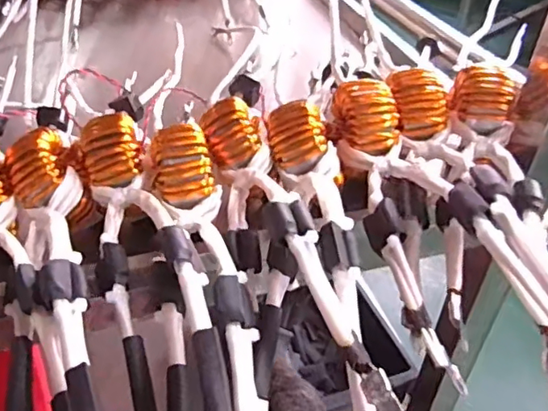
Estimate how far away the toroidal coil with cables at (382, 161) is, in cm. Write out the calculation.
Edges: (352, 79), (463, 395)
True size ≈ 23.4 cm
Size in pixels = √((463 - 352)² + (395 - 79)²) = 335 px
Focal length ≈ 560 px
Depth = focal length · true size / size in pixels = 560 · 23.4 / 335 = 39.1 cm
